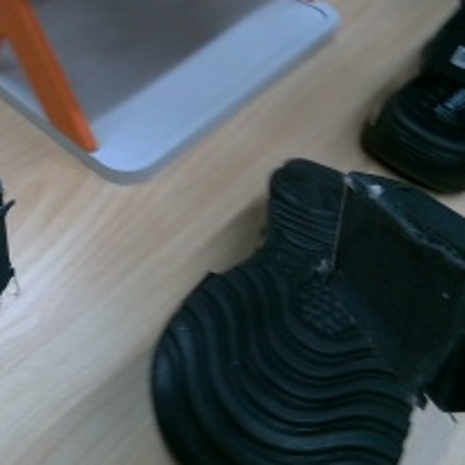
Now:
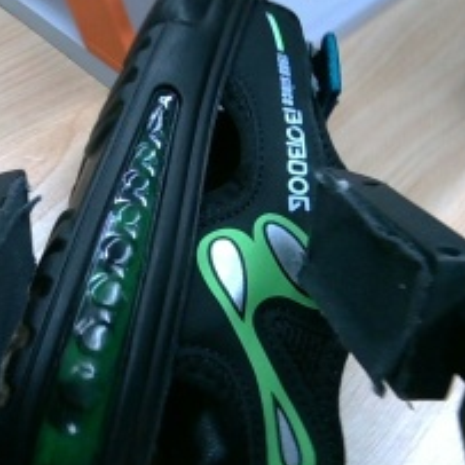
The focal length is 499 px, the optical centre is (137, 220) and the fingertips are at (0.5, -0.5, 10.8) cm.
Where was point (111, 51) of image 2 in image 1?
[66, 127]
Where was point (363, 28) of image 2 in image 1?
[266, 93]
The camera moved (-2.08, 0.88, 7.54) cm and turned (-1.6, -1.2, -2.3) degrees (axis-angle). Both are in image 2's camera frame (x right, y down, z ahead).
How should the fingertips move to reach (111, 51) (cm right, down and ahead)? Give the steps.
Same point in image 1: (66, 127)
Lens distortion: small
Corrected for the turn = (66, 127) rotated by (1.6, 1.2, 2.3) degrees = (80, 110)
Parallax in y = 110 - 51 = 59 px
Pixels from centre = 110 - 220 = -110 px
Depth = (focal length * move down - pixels from centre * move ahead) / parallax = (499 * 0.88 - (-110) * 7.54) / 59 = (439.12 - (-829.4)) / 59 = 1268.52 / 59 = 21.5 cm
Right of the camera = (x - centre x) * depth / focal length = (111 - 137) * 21.5 / 499 = -1.1 cm
Down from the camera = (y - centre y) * depth / focal length = (51 - 220) * 21.5 / 499 = -7.3 cm
Offset = (right, down, depth) - fingertips = (-1.1, -7.3, 21.5) - (0.5, -0.5, 10.8) = (-1.6, -6.8, 10.7) cm
Would the fingertips close on that exact spot? no
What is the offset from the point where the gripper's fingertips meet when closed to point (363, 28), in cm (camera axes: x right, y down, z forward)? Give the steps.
Same point in image 1: (266, 93)
Lens distortion: small
Corrected for the turn = (266, 93) rotated by (1.6, 1.2, 2.3) degrees = (284, 83)
Parallax in x = 284 - 363 = -79 px
Pixels from centre = 284 - 137 = 147 px
Depth = (focal length * move right - pixels from centre * move ahead) / parallax = (499 * (-2.08) - 147 * 7.54) / (-79) = (-1037.92 - 1108.38) / (-79) = -2146.3 / (-79) = 27.2 cm
Right of the camera ≈ 12.4 cm
Down from the camera ≈ -10.6 cm
Offset = (right, down, depth) - fingertips = (12.4, -10.6, 27.2) - (0.5, -0.5, 10.8) = (11.9, -10.1, 16.4) cm
Would the fingertips close on that exact spot? no
